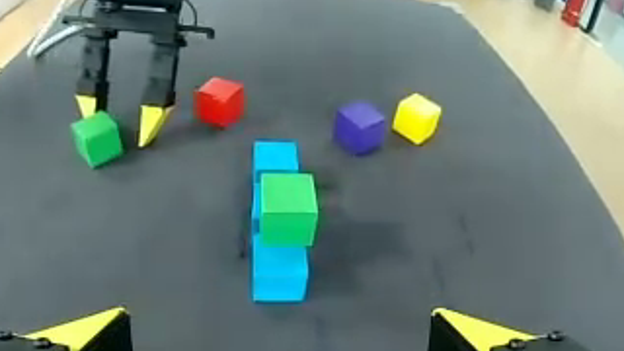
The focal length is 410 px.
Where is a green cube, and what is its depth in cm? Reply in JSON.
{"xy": [289, 195], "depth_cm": 22.1}
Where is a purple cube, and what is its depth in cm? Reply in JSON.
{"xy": [357, 121], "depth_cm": 33.2}
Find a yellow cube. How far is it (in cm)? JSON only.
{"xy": [420, 116], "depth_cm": 35.2}
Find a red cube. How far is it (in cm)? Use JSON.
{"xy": [219, 98], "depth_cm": 34.1}
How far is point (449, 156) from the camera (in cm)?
35.8
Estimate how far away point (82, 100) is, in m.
0.314
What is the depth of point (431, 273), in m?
0.261
